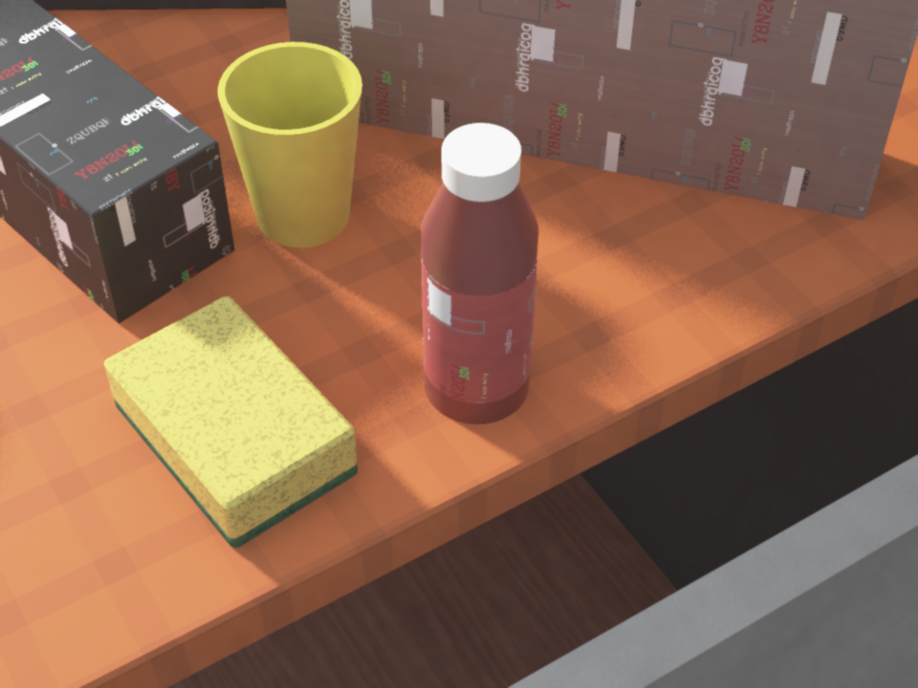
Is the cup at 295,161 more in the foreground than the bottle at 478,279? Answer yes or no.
no
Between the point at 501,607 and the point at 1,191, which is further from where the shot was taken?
the point at 501,607
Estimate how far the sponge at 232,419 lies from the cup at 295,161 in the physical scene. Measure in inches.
approximately 5.1 inches
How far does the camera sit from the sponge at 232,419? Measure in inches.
approximately 24.5 inches
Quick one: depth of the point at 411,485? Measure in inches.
approximately 25.2 inches
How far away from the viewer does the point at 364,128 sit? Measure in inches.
approximately 31.1 inches
